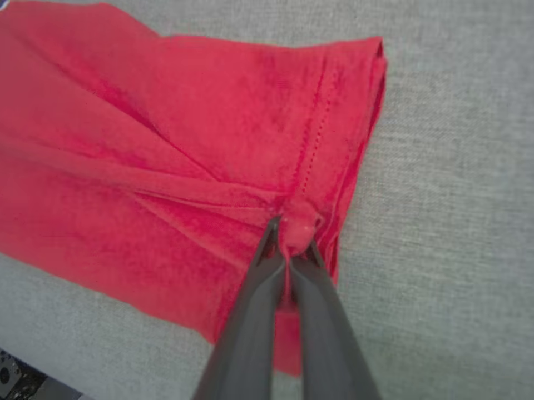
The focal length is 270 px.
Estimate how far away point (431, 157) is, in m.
0.100
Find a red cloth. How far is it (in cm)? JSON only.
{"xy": [124, 142], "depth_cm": 12.5}
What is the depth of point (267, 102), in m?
0.111
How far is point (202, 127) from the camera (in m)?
0.116
